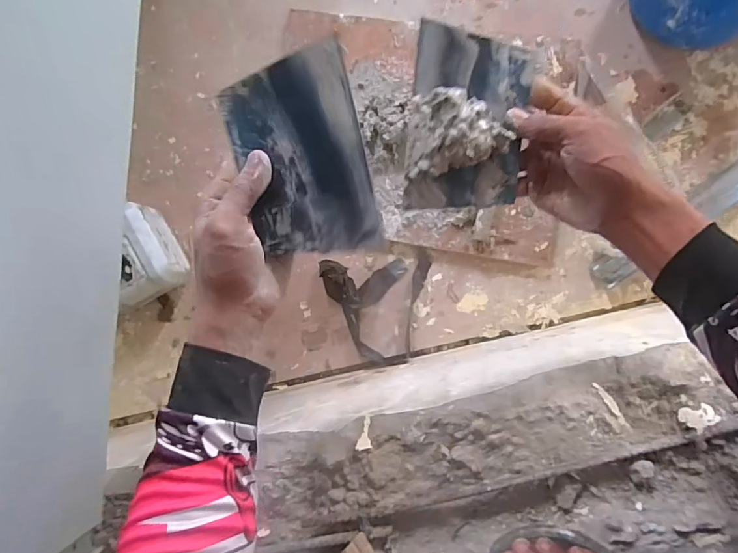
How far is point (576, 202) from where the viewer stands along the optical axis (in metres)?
0.368

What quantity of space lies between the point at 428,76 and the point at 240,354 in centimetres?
26.5

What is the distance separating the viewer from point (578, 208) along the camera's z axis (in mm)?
368

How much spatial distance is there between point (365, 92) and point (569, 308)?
48.9 centimetres

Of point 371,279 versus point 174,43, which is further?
point 174,43

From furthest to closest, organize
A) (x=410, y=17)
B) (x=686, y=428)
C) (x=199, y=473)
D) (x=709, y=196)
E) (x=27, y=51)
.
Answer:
(x=410, y=17), (x=709, y=196), (x=686, y=428), (x=27, y=51), (x=199, y=473)

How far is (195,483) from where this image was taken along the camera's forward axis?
305 mm

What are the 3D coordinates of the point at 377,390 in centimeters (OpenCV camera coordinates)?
(1.1, 15.4, 60.8)

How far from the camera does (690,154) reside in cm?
69.1

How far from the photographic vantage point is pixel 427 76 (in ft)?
1.186

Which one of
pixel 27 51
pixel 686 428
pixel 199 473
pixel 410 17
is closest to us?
pixel 199 473

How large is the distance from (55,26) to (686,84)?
82.8 cm

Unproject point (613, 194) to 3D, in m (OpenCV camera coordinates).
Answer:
(0.186, -0.063, 0.342)

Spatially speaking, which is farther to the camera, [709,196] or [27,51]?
[709,196]

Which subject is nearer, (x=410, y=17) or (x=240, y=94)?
(x=240, y=94)

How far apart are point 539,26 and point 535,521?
2.337ft

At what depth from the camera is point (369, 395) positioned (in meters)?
0.598

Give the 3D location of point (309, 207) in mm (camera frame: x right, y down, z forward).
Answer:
(-44, -52, 336)

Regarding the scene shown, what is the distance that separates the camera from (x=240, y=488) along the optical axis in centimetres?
32.7

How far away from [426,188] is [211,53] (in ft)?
2.168

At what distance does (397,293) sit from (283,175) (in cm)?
45.1

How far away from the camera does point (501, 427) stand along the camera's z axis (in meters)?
0.472

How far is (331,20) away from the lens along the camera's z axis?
0.755 meters
